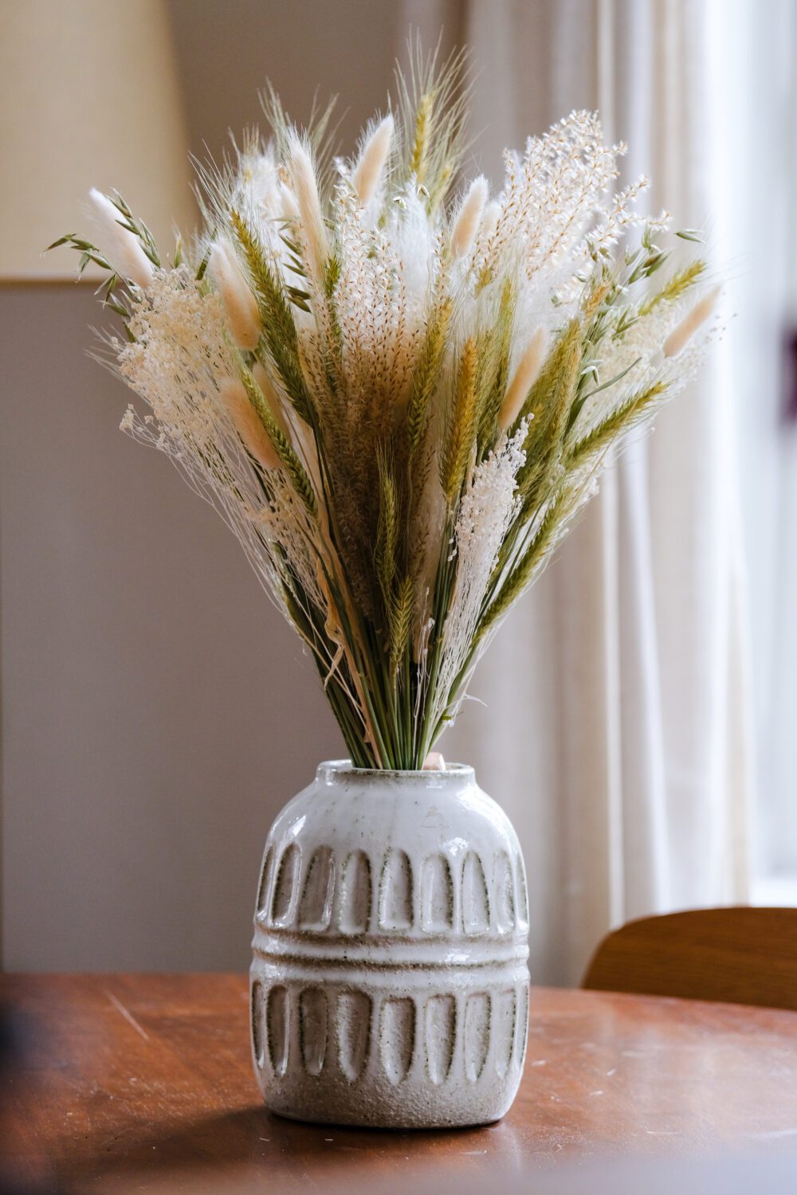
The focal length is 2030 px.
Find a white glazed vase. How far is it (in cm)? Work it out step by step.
Pixel: (390, 951)
Edges: (386, 1127), (394, 772)
Size in pixels = sqrt((394 - 386)^2 + (1127 - 772)^2) = 355 px
True size: about 19.4 cm
Depth = focal length * true size / size in pixels = 2030 * 19.4 / 355 = 110.9 cm
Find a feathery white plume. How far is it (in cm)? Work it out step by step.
Pixel: (308, 203)
Edges: (294, 133), (319, 284)
Size in pixels = sqrt((319 - 294)^2 + (284 - 133)^2) = 153 px
True size: about 8.3 cm
Depth = focal length * true size / size in pixels = 2030 * 8.3 / 153 = 110.1 cm
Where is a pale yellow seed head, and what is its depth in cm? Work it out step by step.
Pixel: (234, 295)
Edges: (217, 240), (251, 350)
Size in pixels = sqrt((251 - 217)^2 + (350 - 240)^2) = 115 px
True size: about 6.2 cm
Depth = focal length * true size / size in pixels = 2030 * 6.2 / 115 = 109.4 cm
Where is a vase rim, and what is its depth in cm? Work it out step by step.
Pixel: (389, 773)
Edges: (316, 771), (473, 774)
Size in pixels = sqrt((473 - 316)^2 + (774 - 771)^2) = 157 px
True size: about 8.9 cm
Depth = focal length * true size / size in pixels = 2030 * 8.9 / 157 = 115.1 cm
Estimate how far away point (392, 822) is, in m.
1.108
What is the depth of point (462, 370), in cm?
106.7
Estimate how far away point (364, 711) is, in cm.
114.7
